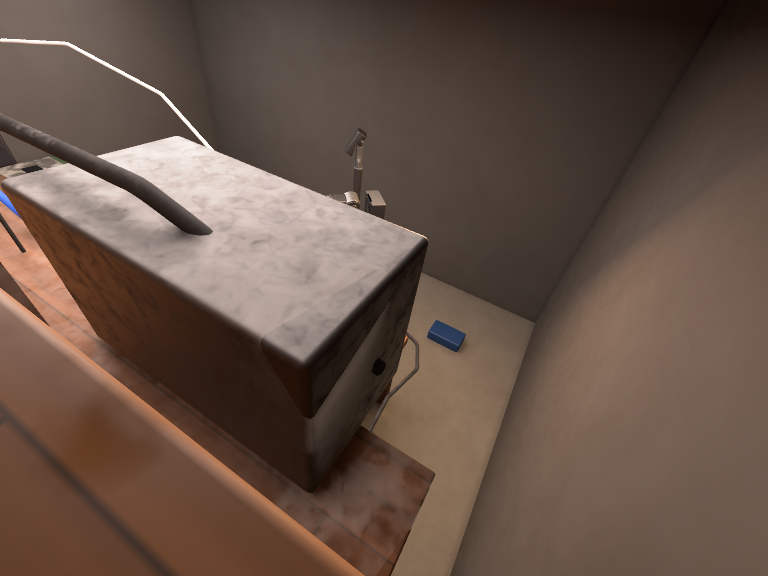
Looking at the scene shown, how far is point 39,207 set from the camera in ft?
1.687

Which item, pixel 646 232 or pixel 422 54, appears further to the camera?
pixel 422 54

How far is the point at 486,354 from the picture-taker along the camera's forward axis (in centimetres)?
307.5

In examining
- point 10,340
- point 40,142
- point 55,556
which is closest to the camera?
point 55,556

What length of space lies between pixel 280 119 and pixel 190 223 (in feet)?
12.157

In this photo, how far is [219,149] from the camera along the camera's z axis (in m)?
4.422

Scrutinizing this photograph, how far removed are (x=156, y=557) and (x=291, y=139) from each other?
163.26 inches

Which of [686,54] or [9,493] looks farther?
[686,54]

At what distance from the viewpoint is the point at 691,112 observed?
1.507 meters

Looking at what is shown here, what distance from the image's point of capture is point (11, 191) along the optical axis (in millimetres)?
538

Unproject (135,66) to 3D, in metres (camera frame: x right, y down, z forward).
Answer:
(-2.340, -2.086, 3.280)

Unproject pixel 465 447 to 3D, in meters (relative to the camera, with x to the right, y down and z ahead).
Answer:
(0.567, 1.110, 2.426)

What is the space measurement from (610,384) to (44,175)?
53.84 inches

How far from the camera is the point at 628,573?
1.904 feet

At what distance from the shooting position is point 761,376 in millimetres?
504

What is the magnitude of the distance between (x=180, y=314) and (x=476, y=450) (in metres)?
2.428

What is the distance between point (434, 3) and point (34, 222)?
2.842 m

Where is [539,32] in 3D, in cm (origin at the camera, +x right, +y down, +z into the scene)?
(100.8, -165.6, 225.8)

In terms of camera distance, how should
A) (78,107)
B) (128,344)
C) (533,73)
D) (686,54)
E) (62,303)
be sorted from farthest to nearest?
(78,107) → (533,73) → (686,54) → (62,303) → (128,344)

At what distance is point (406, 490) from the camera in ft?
2.079

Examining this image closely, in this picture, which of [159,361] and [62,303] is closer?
[159,361]

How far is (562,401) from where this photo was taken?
137.7cm

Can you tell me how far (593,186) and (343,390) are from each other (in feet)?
9.074
